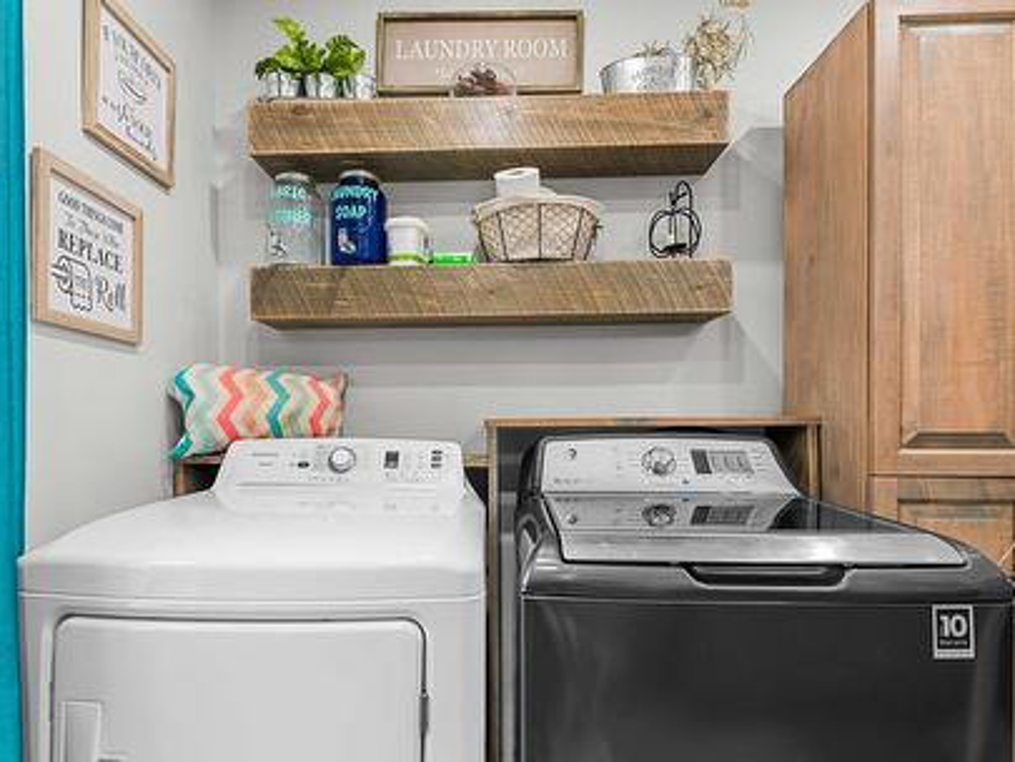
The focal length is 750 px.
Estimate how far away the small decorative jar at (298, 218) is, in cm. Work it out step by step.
Endpoints: (293, 171), (295, 264)
True size ≈ 25.7 cm
Apparent size = √((295 − 293)² + (264 − 171)²) = 93 px
Distance from the camera = focal length × true size / apparent size = 750 × 25.7 / 93 = 207.3 cm
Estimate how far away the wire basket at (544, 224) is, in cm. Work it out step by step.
Endpoints: (475, 230), (601, 226)
True size ≈ 32.7 cm
Apparent size = √((601 − 475)² + (230 − 226)²) = 126 px
Distance from the camera = focal length × true size / apparent size = 750 × 32.7 / 126 = 194.6 cm
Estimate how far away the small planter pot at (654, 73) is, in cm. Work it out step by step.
Endpoints: (599, 74), (695, 72)
True size ≈ 25.7 cm
Apparent size = √((695 − 599)² + (74 − 72)²) = 96 px
Distance from the camera = focal length × true size / apparent size = 750 × 25.7 / 96 = 200.8 cm
